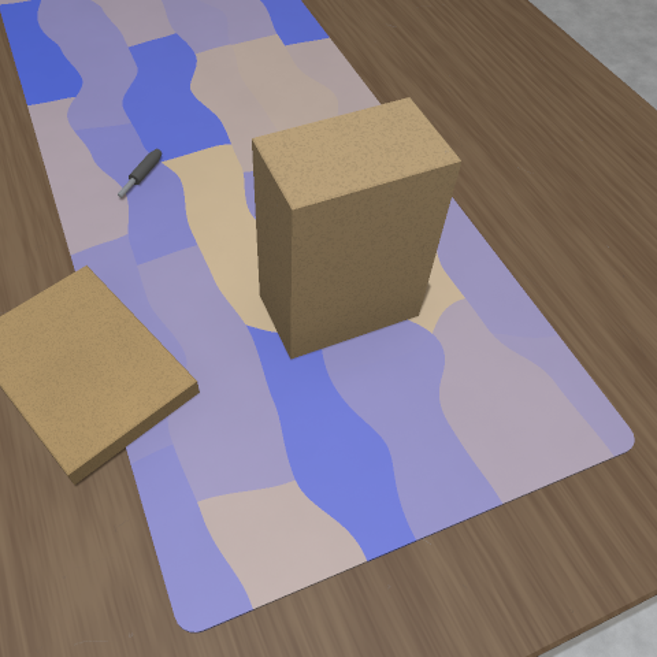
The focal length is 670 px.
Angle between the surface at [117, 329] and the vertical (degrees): 90
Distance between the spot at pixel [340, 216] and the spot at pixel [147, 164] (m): 0.222
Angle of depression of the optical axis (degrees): 55
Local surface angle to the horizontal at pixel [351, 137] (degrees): 0
